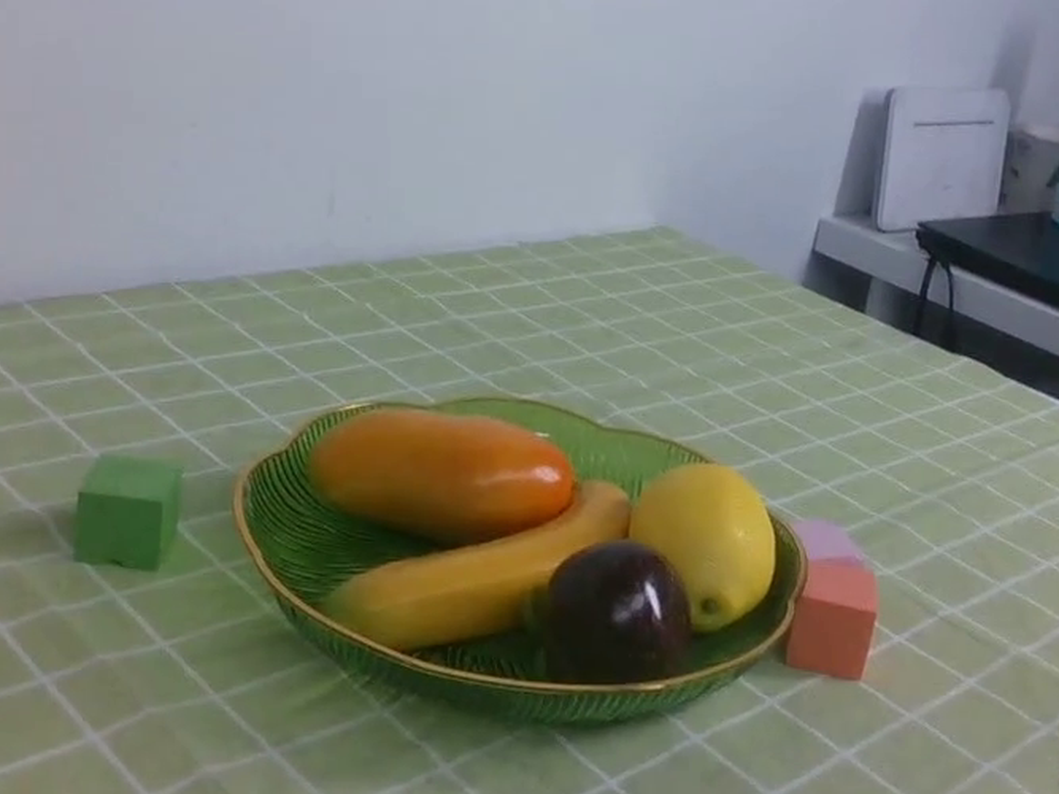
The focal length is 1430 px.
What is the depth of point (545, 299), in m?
0.981
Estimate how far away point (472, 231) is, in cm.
104.6
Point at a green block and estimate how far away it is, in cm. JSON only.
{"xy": [126, 513], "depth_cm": 58.2}
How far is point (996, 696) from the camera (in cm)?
61.8
